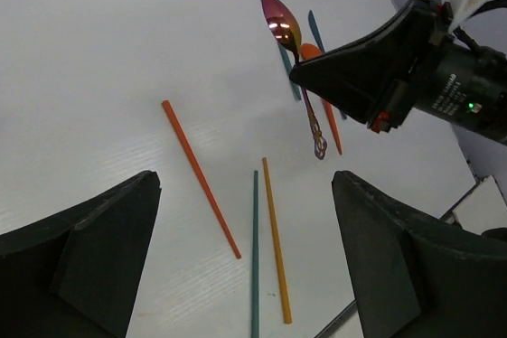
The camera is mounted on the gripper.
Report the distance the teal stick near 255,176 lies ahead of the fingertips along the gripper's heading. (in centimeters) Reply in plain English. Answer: Along the tool axis, the teal stick near 255,176 sits beyond the tool tip by 15 cm.
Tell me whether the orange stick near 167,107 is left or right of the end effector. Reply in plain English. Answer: For alignment with the orange stick near 167,107, the direction of travel is left.
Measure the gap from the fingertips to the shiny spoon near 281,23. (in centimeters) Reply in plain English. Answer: The separation between the fingertips and the shiny spoon near 281,23 measures 18 cm.
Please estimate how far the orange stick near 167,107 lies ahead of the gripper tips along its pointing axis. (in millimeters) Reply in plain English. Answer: The approach depth from the fingertips to the orange stick near 167,107 is about 182 mm.
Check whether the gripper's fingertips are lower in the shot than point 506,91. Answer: Yes.
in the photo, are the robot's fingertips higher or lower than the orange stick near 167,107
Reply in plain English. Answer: In the photo, the robot's fingertips appear lower than the orange stick near 167,107.
